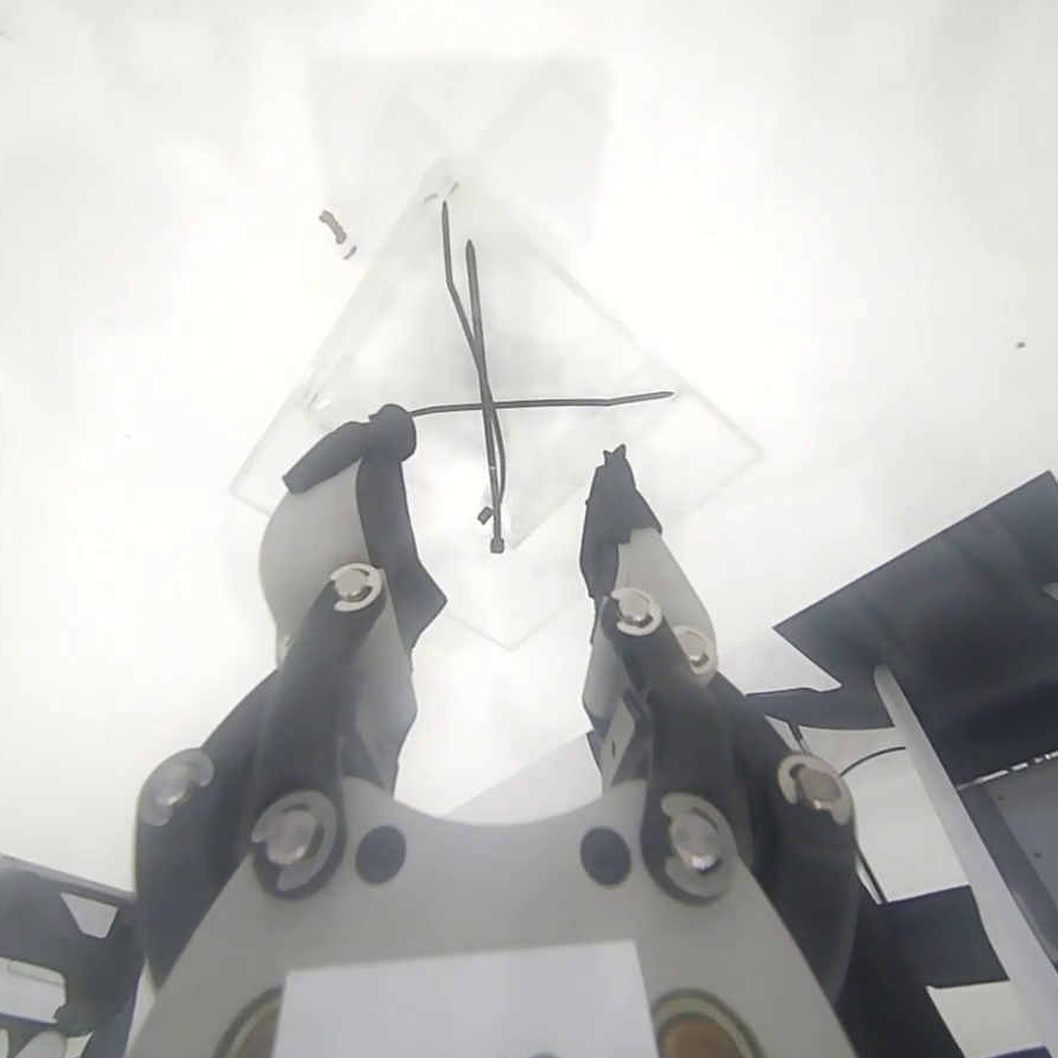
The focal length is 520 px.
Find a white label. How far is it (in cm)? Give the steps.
Pixel: (542, 1028)
Opposite edges: (280, 1024), (650, 1024)
Size in pixels = 650 - 280 = 370 px
Real size ≈ 3.2 cm
Depth = focal length · real size / size in pixels = 520 · 3.2 / 370 = 4.5 cm
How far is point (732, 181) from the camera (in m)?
0.127
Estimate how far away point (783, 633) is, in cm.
64.8
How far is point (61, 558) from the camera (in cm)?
20.4
